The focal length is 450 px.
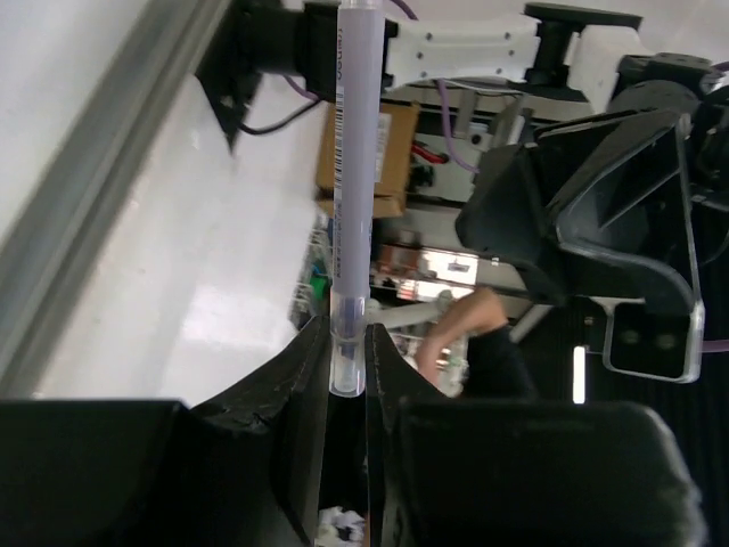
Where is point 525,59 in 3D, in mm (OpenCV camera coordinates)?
(177, -239, 487)

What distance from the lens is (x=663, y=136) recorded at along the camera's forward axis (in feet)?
0.59

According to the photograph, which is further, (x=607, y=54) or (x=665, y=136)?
(x=607, y=54)

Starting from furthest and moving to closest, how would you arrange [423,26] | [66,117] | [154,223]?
1. [423,26]
2. [154,223]
3. [66,117]

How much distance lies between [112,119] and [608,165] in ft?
1.00

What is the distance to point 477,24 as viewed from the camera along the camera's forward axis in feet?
1.50

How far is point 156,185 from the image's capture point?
13.89 inches

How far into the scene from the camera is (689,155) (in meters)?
0.27

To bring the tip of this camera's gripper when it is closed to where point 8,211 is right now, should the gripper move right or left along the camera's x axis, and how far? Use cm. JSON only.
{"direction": "left", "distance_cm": 18.4}

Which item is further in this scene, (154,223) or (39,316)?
(154,223)

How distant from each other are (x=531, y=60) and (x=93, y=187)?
1.479ft

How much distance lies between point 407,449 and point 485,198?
176 mm

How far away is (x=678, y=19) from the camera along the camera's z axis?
642 mm

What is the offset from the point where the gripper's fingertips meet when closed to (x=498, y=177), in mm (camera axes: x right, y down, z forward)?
(67, -63, 55)

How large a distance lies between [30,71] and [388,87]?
11.81 inches

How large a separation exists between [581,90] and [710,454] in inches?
121.31

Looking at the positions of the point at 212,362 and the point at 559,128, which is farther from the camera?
the point at 212,362

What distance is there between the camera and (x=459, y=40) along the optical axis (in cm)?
44.7

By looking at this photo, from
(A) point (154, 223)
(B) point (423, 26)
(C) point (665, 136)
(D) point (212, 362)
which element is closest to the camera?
(C) point (665, 136)

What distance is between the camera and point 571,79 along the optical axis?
1.595 ft

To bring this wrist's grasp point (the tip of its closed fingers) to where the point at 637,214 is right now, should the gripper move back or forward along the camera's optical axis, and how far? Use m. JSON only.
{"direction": "forward", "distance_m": 0.049}

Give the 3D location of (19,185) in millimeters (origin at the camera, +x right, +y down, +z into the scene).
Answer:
(-188, -50, 241)

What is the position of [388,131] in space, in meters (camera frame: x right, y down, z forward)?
(0.045, -0.271, 0.829)

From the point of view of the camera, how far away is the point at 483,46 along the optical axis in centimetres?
46.1

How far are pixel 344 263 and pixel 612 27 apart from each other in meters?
0.49

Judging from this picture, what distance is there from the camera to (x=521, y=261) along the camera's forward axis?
0.729 feet

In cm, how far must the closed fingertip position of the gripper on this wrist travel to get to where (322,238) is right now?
80.5
